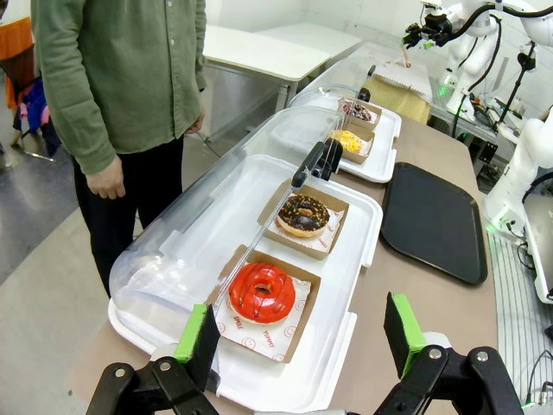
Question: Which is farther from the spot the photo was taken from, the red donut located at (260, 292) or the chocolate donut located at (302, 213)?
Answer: That would be the chocolate donut.

